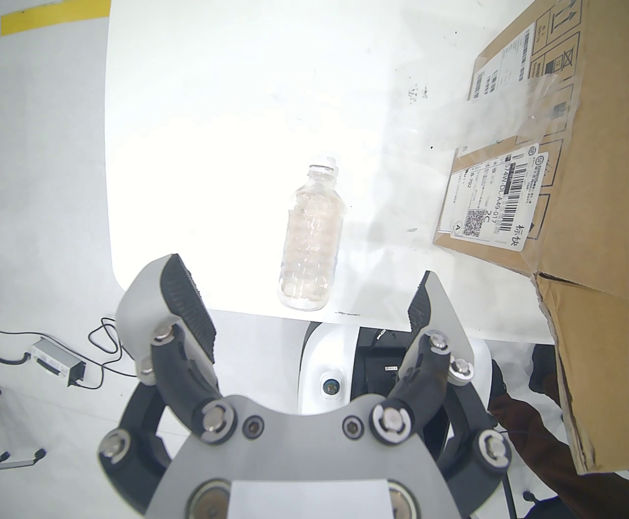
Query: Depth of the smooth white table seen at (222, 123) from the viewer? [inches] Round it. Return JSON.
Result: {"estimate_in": 12}
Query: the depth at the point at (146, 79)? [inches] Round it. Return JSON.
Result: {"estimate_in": 11}
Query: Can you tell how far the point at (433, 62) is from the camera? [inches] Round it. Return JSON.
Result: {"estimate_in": 11}
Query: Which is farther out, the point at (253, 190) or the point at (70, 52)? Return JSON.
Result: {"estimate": "point at (70, 52)"}
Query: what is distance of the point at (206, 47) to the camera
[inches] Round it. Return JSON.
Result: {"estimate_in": 11}
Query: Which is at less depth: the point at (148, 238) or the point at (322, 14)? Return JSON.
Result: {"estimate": "point at (322, 14)"}
